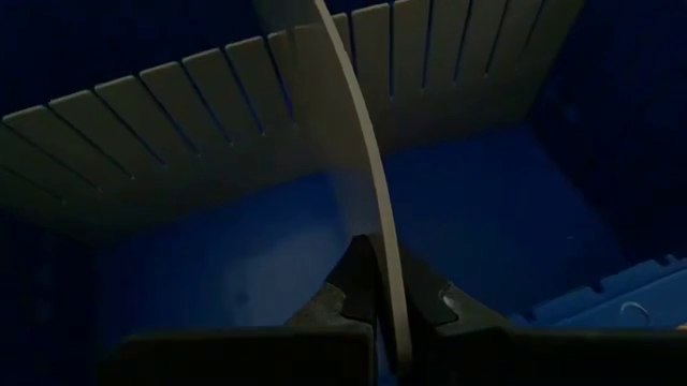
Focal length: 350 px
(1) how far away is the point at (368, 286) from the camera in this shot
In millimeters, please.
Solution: 73 millimeters
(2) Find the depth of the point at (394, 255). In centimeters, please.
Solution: 7.6 centimeters
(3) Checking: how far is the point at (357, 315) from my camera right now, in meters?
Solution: 0.062 meters
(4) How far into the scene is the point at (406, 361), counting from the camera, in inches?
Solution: 2.7 inches
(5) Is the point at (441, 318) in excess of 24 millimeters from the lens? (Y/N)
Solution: Y
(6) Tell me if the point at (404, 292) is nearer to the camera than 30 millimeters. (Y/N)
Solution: N
